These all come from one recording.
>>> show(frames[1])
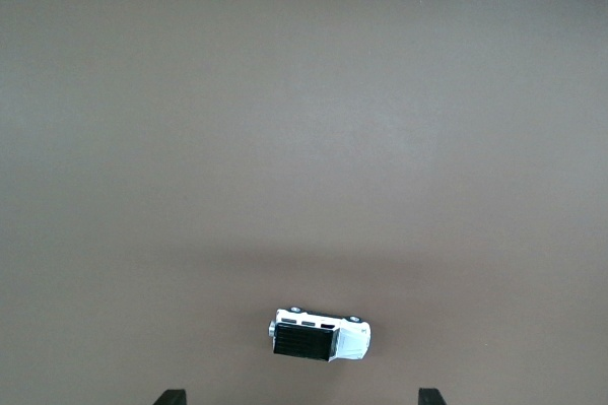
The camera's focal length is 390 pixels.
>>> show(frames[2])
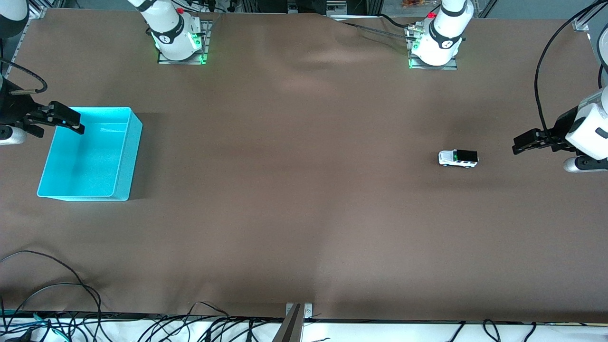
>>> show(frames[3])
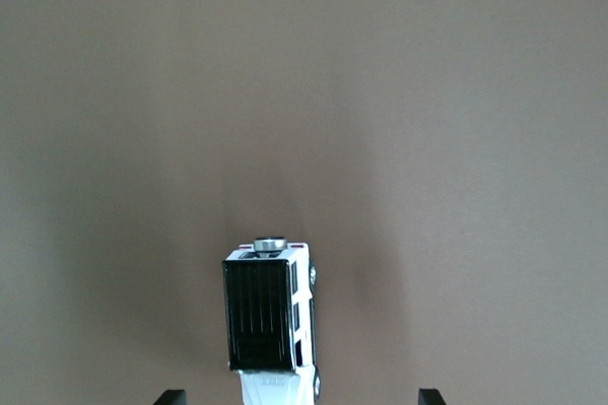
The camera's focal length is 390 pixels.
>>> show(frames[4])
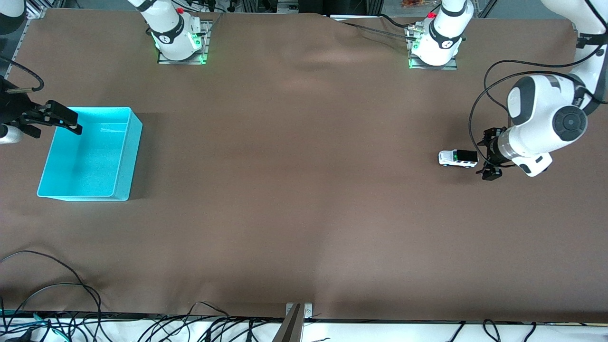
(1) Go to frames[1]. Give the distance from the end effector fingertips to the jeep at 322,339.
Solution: 12.9 inches
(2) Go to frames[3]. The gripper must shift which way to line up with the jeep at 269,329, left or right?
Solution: left
